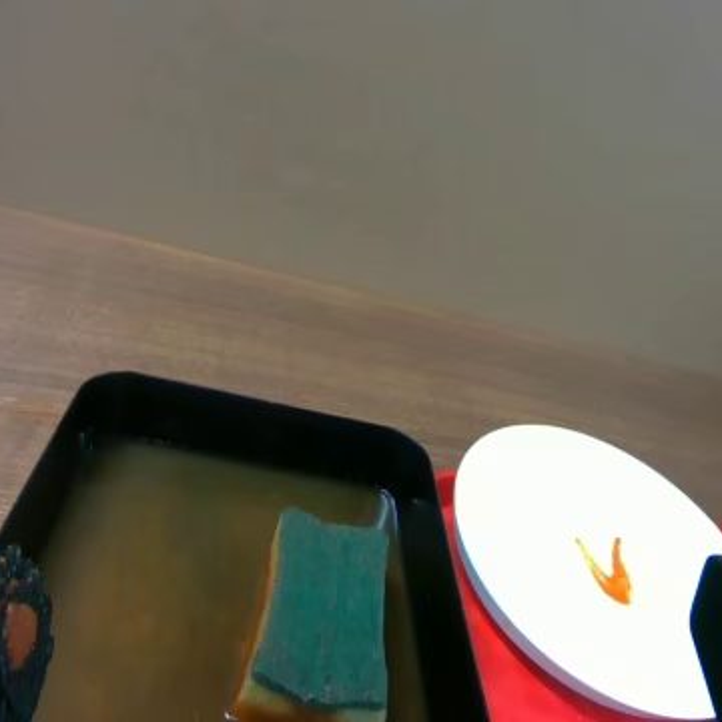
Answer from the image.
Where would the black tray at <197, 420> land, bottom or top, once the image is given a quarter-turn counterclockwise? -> bottom
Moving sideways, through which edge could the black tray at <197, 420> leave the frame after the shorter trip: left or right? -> left
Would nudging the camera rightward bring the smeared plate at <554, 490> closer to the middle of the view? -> yes
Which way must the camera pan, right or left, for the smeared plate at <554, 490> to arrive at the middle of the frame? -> right
